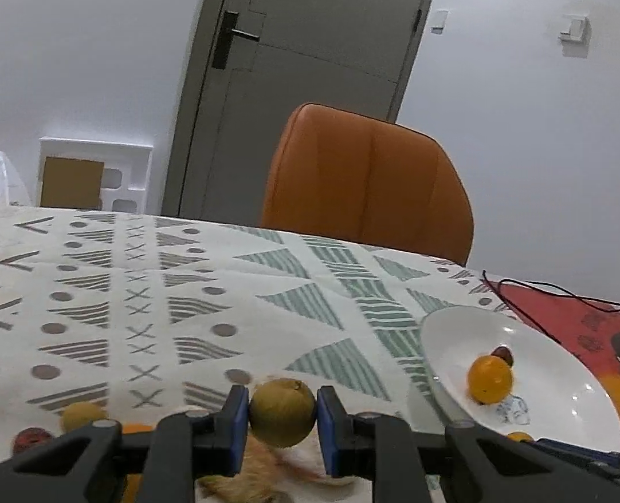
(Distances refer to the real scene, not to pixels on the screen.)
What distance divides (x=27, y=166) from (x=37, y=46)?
486 millimetres

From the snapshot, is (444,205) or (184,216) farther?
(184,216)

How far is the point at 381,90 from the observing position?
1718mm

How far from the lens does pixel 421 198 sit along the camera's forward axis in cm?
86.9

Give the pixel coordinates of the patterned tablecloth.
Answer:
[20,313]

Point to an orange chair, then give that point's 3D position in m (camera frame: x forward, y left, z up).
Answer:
(367, 181), at (0.838, -0.114, 0.140)

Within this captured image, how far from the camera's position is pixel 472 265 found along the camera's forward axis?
4.208 ft

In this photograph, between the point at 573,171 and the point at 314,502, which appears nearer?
the point at 314,502

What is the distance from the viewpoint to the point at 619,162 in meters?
0.800

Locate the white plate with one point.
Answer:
[570,400]

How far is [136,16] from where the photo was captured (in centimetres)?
131.2

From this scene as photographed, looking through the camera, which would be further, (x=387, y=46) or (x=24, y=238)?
(x=387, y=46)

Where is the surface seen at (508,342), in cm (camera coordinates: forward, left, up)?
(37.9, -19.6, -8.5)

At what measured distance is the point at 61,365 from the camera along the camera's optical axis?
222mm

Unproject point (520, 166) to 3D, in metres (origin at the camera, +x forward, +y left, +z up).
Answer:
(1.124, -0.615, 0.259)

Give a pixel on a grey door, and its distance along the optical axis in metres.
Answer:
[306,45], 1.550 metres

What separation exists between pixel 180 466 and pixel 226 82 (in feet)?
5.385

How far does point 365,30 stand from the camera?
1.582 metres

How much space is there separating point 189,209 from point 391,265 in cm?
132.5

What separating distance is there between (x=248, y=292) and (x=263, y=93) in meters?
1.400

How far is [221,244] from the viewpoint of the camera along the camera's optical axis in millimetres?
452

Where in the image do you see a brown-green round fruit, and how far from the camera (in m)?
(281,412), 0.127 m
